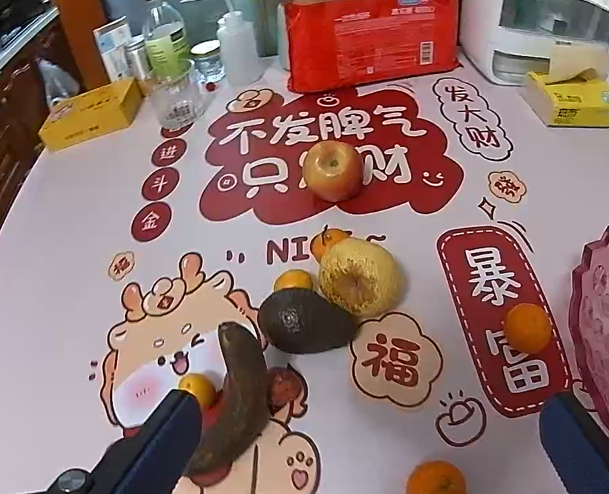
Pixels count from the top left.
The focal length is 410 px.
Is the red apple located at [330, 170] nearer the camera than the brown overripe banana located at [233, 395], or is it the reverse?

the brown overripe banana

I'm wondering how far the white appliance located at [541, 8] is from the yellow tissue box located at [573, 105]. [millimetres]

163 millimeters

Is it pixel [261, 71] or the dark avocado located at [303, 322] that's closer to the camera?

the dark avocado located at [303, 322]

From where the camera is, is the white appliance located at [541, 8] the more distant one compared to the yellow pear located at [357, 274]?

yes

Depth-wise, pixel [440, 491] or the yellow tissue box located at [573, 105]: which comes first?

pixel [440, 491]

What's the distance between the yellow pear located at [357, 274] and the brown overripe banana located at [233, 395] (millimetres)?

137 millimeters

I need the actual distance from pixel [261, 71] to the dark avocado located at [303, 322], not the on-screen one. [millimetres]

506 millimeters

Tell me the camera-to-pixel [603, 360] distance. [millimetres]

291 millimeters

